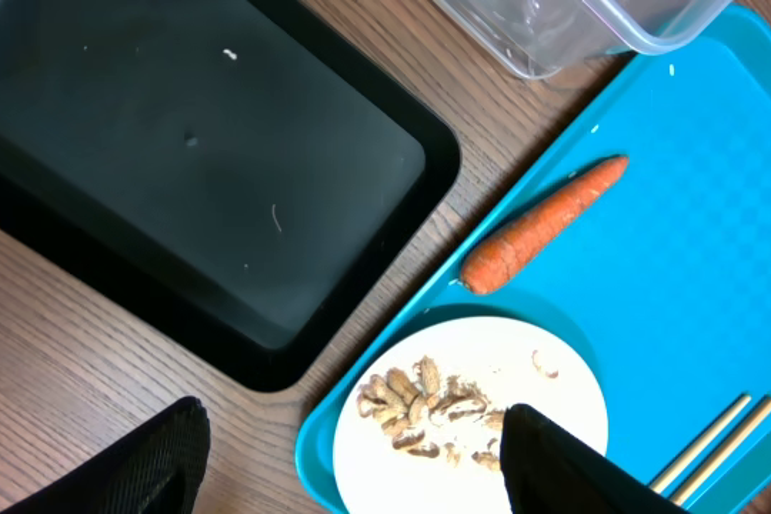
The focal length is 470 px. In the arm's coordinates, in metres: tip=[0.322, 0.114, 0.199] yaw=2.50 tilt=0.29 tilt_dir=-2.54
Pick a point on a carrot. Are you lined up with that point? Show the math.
Carrot: at (509, 249)
Spot straight below the gripper: (324, 254)
Gap right in the image ~ 0.108 m
Gap up in the image ~ 0.007 m
Image right, in the arm's axes = (cos(yaw), sin(yaw)) = (cos(2.50), sin(2.50)) = (-0.801, 0.598)
Image up, in the arm's axes = (-sin(yaw), cos(yaw)) = (-0.598, -0.801)
Move = gap right * image right + gap up * image up = 0.108 * (-0.801, 0.598) + 0.007 * (-0.598, -0.801) = (-0.091, 0.059) m
Target = tip + move = (0.322, 0.114) + (-0.091, 0.059) = (0.231, 0.173) m
Distance to move = sqrt((-0.091)**2 + 0.059**2) = 0.108 m
Lined up (within 0.02 m)? 0.108 >= 0.02, so no
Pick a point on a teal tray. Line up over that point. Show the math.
Teal tray: at (667, 284)
Spot straight below the gripper: (324, 254)
Gap right in the image ~ 0.237 m
Gap up in the image ~ -0.024 m
Image right, in the arm's axes = (cos(yaw), sin(yaw)) = (cos(2.50), sin(2.50)) = (-0.801, 0.598)
Image up, in the arm's axes = (-sin(yaw), cos(yaw)) = (-0.598, -0.801)
Move = gap right * image right + gap up * image up = 0.237 * (-0.801, 0.598) + (-0.024) * (-0.598, -0.801) = (-0.175, 0.161) m
Target = tip + move = (0.322, 0.114) + (-0.175, 0.161) = (0.147, 0.275) m
Distance to move = sqrt((-0.175)**2 + 0.161**2) = 0.238 m
Lined up already (within 0.02 m)? 0.238 >= 0.02, so no
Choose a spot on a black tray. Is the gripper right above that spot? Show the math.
Black tray: at (220, 169)
Spot straight below the gripper: (324, 254)
Gap right in the image ~ -0.063 m
Gap up in the image ~ 0.052 m
Image right, in the arm's axes = (cos(yaw), sin(yaw)) = (cos(2.50), sin(2.50)) = (-0.801, 0.598)
Image up, in the arm's axes = (-sin(yaw), cos(yaw)) = (-0.598, -0.801)
Move = gap right * image right + gap up * image up = -0.063 * (-0.801, 0.598) + 0.052 * (-0.598, -0.801) = (0.019, -0.079) m
Target = tip + move = (0.322, 0.114) + (0.019, -0.079) = (0.341, 0.035) m
Distance to move = sqrt(0.019**2 + (-0.079)**2) = 0.081 m
Lined up (within 0.02 m)? 0.081 >= 0.02, so no
